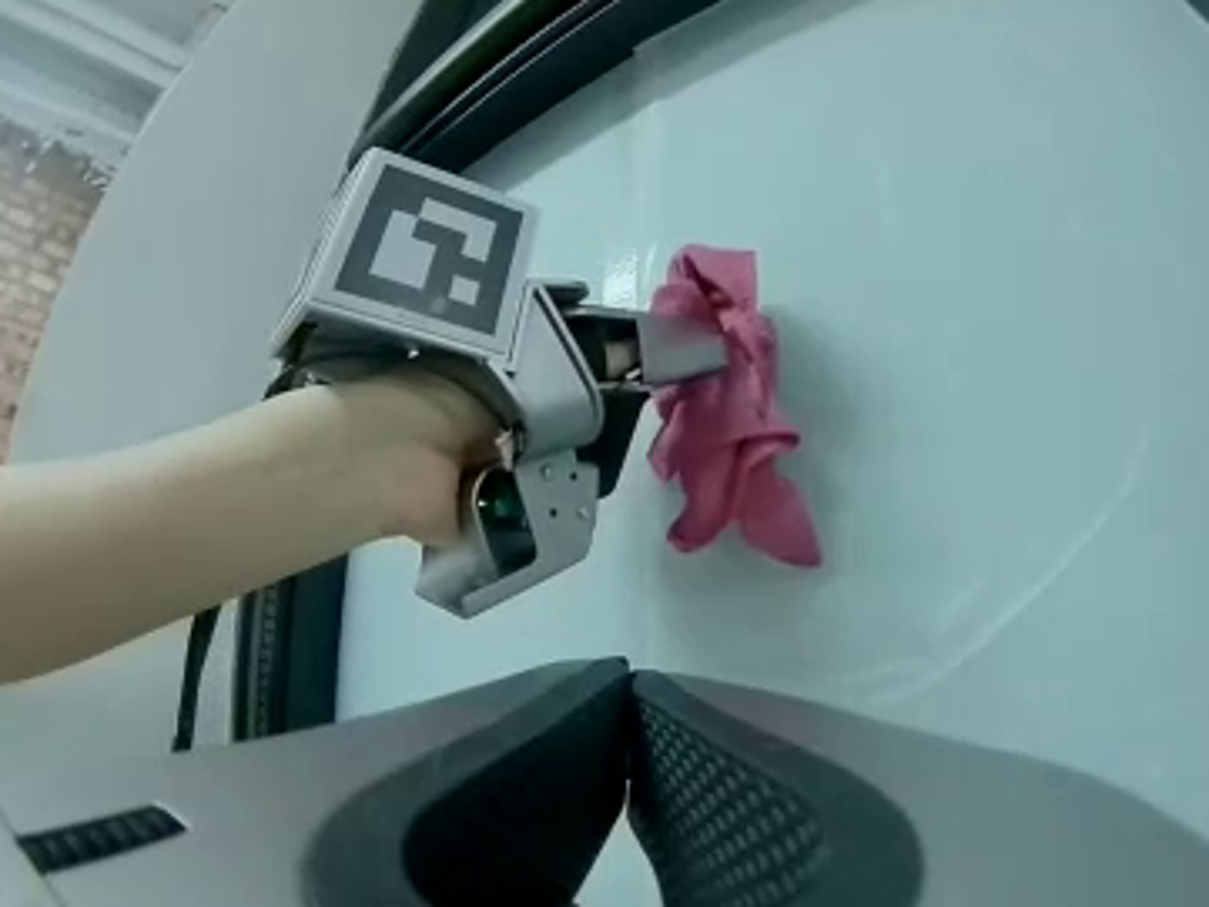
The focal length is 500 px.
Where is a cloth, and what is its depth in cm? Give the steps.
Location: (731, 450)
Edges: (660, 423), (779, 400)
Size in the image = √((779 − 660)² + (423 − 400)²) = 121 px
Actual size ≈ 6.1 cm
Depth = focal length × actual size / size in the image = 500 × 6.1 / 121 = 25.2 cm
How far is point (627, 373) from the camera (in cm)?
21.6
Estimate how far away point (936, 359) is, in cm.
21.9
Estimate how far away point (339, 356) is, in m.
0.16
